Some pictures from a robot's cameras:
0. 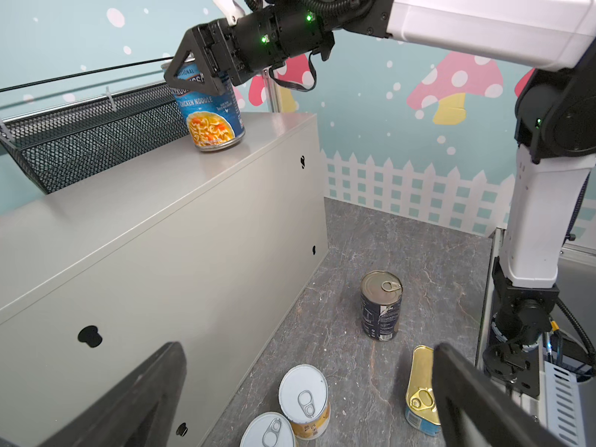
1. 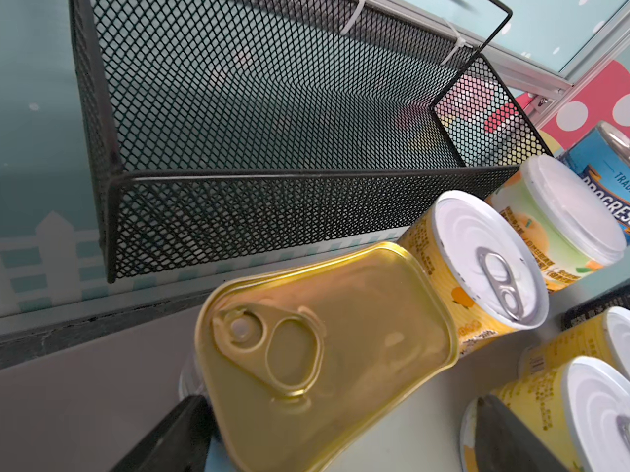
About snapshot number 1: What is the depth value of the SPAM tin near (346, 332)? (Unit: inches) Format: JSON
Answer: {"estimate_in": 4.5}
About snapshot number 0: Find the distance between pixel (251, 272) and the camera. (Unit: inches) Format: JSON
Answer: {"estimate_in": 16.6}
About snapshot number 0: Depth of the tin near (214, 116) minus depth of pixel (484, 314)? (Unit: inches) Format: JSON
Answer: {"estimate_in": -5.5}
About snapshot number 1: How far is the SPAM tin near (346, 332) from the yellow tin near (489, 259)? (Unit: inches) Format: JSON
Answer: {"estimate_in": 3.6}
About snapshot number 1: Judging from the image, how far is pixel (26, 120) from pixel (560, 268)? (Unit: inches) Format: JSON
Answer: {"estimate_in": 15.2}
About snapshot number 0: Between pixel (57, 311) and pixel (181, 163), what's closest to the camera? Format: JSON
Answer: {"estimate": "pixel (57, 311)"}
